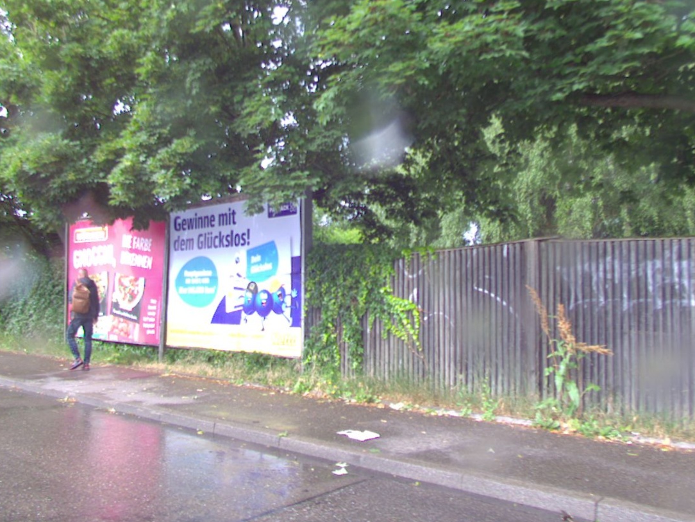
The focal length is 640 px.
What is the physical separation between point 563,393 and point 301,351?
400 cm

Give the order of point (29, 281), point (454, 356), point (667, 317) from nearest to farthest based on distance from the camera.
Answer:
point (667, 317), point (454, 356), point (29, 281)

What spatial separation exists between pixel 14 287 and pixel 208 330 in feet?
26.4

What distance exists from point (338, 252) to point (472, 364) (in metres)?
2.59

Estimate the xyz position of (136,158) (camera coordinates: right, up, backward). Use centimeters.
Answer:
(-289, 135, -860)

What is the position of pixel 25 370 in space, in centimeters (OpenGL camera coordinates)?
(-612, -203, -1178)

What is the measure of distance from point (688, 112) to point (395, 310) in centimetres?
412

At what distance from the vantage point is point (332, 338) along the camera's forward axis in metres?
9.37

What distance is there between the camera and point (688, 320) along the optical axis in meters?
6.55

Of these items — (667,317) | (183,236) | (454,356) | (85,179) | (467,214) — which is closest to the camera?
(667,317)

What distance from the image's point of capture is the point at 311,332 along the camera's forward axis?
9492 mm

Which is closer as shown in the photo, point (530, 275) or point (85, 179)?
point (530, 275)

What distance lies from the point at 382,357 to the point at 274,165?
294cm

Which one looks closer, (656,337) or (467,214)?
(656,337)

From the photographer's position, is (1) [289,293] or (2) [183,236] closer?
(1) [289,293]

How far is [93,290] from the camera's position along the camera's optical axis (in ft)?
36.5

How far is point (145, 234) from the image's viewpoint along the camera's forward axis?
1107 centimetres

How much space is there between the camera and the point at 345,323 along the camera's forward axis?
30.3ft

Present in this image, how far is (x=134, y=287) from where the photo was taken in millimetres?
12683

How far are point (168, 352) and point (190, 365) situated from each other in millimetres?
972

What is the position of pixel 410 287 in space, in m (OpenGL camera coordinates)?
(0.84, -0.35, -8.63)

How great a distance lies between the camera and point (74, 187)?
31.2ft

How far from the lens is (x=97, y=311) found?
1123cm
